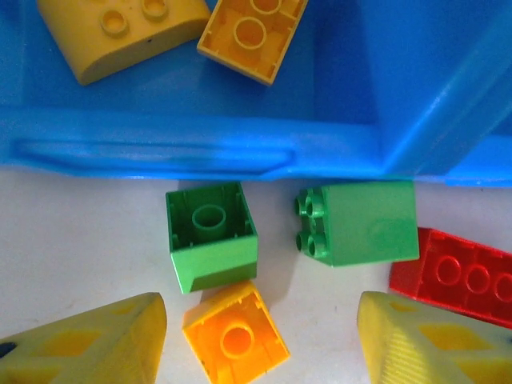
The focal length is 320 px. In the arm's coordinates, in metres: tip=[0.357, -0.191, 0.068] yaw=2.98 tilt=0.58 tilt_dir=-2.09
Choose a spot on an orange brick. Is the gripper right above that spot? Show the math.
Orange brick: pixel (237, 337)
Going straight down, the gripper lands at: (243, 286)
Gap right in the picture ≈ -0.003 m
Gap up in the picture ≈ -0.020 m
Picture right, in the arm's axes = (cos(yaw), sin(yaw)) = (cos(2.98), sin(2.98)) = (-0.987, 0.161)
Picture up, in the arm's axes = (-sin(yaw), cos(yaw)) = (-0.161, -0.987)
Move = gap right × picture right + gap up × picture up = -0.003 × (-0.987, 0.161) + (-0.020) × (-0.161, -0.987) = (0.006, 0.019) m
New position = tip + move = (0.357, -0.191) + (0.006, 0.019) = (0.363, -0.172) m
Length of the move = √(0.006² + 0.019²) = 0.01992 m
Lined up (within 0.02 m)? 0.01992 < 0.02, so yes
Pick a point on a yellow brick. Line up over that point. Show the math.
Yellow brick: pixel (251, 32)
Going straight down, the gripper lands at: (243, 286)
Gap right in the picture ≈ 0.003 m
Gap up in the picture ≈ 0.101 m
Picture right, in the arm's axes = (cos(yaw), sin(yaw)) = (cos(2.98), sin(2.98)) = (-0.987, 0.161)
Picture up, in the arm's axes = (-sin(yaw), cos(yaw)) = (-0.161, -0.987)
Move = gap right × picture right + gap up × picture up = 0.003 × (-0.987, 0.161) + 0.101 × (-0.161, -0.987) = (-0.019, -0.099) m
New position = tip + move = (0.357, -0.191) + (-0.019, -0.099) = (0.338, -0.290) m
Length of the move = √((-0.019)² + (-0.099)²) = 0.101 m
Lined up to begin with (within 0.02 m)? 0.101 ≥ 0.02, so no
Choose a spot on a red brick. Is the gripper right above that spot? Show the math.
Red brick: pixel (460, 276)
Going straight down, the gripper lands at: (243, 286)
Gap right in the picture ≈ 0.099 m
Gap up in the picture ≈ -0.001 m
Picture right, in the arm's axes = (cos(yaw), sin(yaw)) = (cos(2.98), sin(2.98)) = (-0.987, 0.161)
Picture up, in the arm's axes = (-sin(yaw), cos(yaw)) = (-0.161, -0.987)
Move = gap right × picture right + gap up × picture up = 0.099 × (-0.987, 0.161) + (-0.001) × (-0.161, -0.987) = (-0.098, 0.017) m
New position = tip + move = (0.357, -0.191) + (-0.098, 0.017) = (0.259, -0.174) m
Length of the move = √((-0.098)² + 0.017²) = 0.099 m
Lined up (within 0.02 m)? 0.099 ≥ 0.02, so no
